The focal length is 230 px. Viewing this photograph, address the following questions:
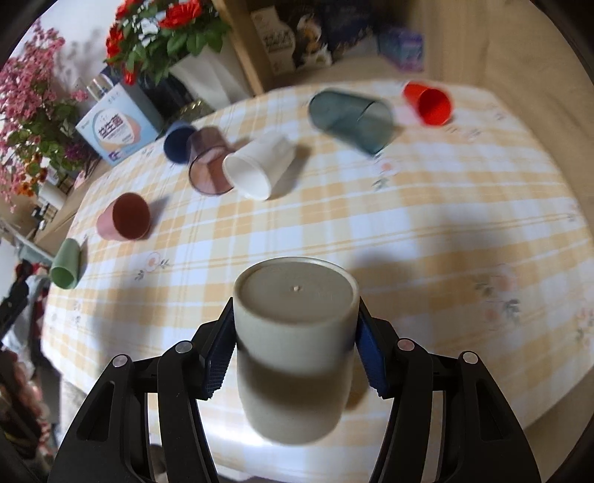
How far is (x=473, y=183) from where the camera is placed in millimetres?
198

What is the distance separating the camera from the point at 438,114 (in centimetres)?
25.1

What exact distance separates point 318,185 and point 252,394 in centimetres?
21.5

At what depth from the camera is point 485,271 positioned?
15.4 centimetres

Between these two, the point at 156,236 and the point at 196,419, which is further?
the point at 156,236

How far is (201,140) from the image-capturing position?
25.9 cm

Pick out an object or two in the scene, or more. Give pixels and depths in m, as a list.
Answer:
- checked table (427,230): 0.188 m
- beige cup (295,334): 0.075 m

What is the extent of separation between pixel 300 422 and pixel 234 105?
530mm

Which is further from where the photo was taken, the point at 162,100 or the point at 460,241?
the point at 162,100

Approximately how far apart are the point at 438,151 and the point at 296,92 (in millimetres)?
299

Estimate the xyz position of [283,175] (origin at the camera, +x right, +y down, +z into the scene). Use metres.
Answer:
(-0.012, -0.087, 0.272)

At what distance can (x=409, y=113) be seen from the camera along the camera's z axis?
279 mm

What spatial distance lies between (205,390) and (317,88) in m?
0.487

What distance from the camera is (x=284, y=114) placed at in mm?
349

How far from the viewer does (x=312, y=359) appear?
7.9 centimetres

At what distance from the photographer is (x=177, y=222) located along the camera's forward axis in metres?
0.287

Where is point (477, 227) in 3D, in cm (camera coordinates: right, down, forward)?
(18.3, -2.0, 17.4)

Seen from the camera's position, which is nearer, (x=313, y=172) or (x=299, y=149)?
(x=313, y=172)
